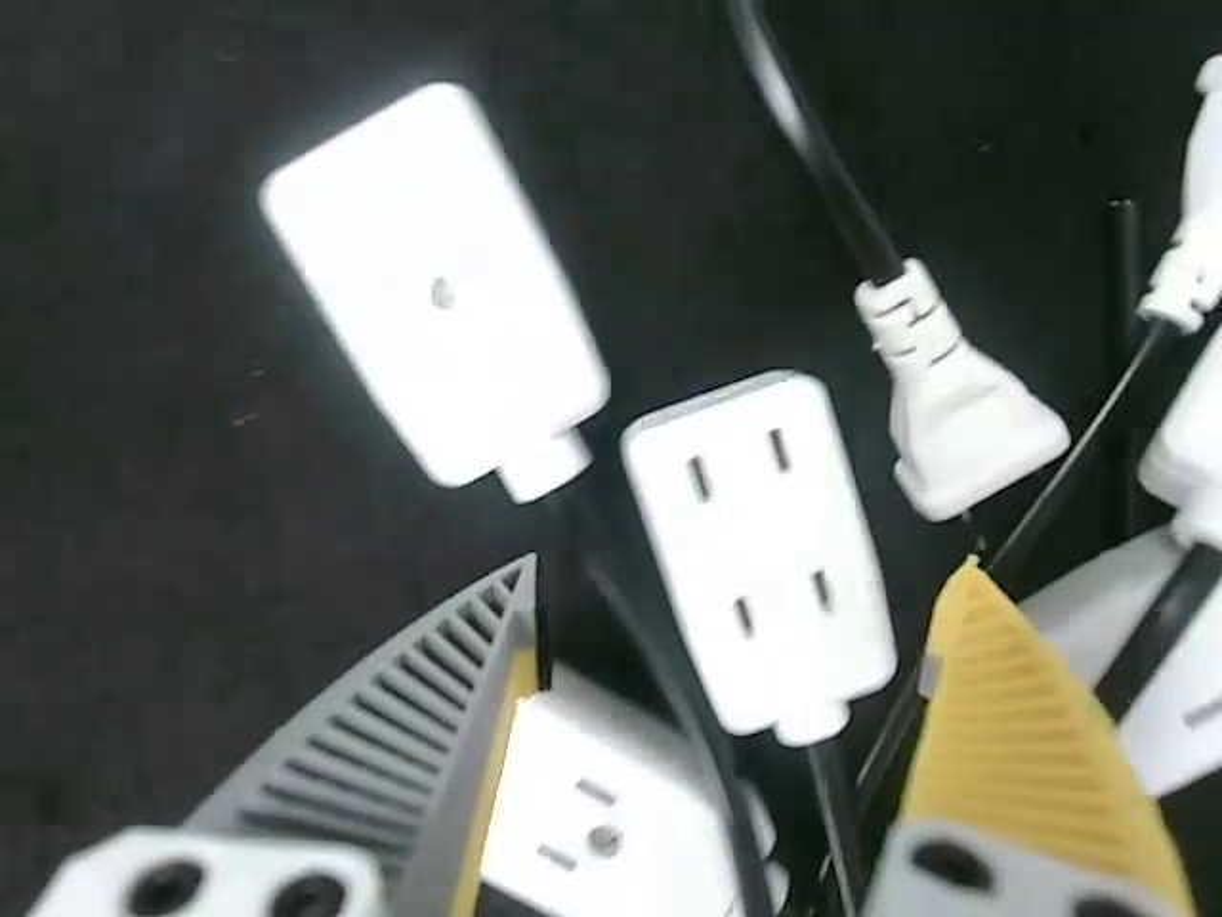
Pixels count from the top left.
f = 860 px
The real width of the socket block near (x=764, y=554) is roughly 0.03 meters.
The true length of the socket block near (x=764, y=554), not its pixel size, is 0.05 meters.
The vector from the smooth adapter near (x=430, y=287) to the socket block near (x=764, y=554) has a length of 0.05 meters.
